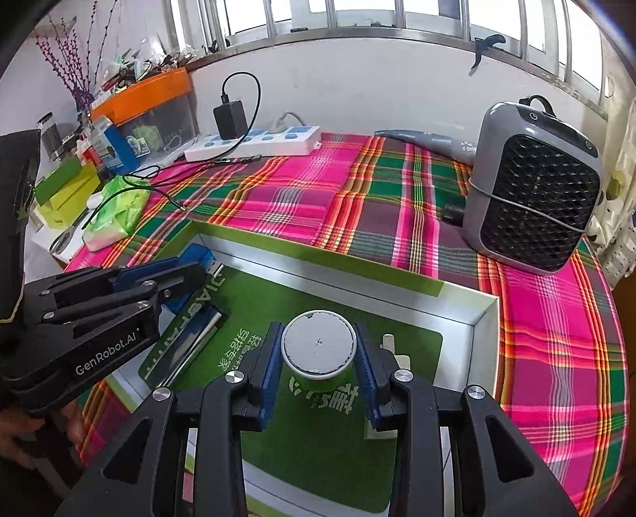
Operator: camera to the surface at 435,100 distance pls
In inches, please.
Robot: About 16 inches.
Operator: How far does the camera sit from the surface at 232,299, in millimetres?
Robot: About 176 millimetres.
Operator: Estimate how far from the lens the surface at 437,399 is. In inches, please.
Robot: About 3 inches.
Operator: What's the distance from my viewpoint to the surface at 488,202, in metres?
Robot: About 0.15 metres.
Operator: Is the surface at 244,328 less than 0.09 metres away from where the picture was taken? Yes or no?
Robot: No.
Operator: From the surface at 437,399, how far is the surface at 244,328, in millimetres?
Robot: About 129 millimetres.
